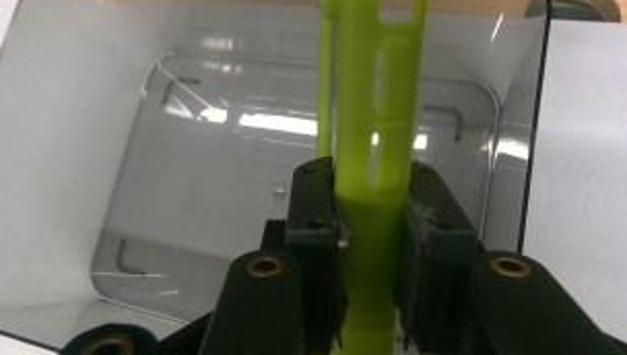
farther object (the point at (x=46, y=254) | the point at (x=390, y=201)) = point at (x=46, y=254)
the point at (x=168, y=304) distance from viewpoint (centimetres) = 26.3
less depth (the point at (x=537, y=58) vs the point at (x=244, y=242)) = point at (x=537, y=58)
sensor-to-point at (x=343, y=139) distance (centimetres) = 8.5
